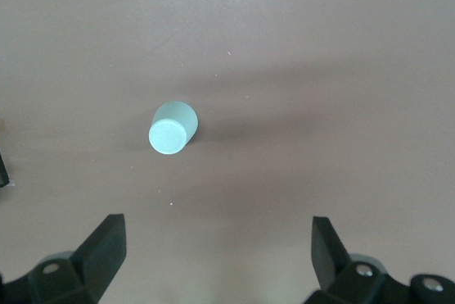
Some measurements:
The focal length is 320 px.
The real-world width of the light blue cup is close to 7 centimetres.
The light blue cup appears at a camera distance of 47 centimetres.
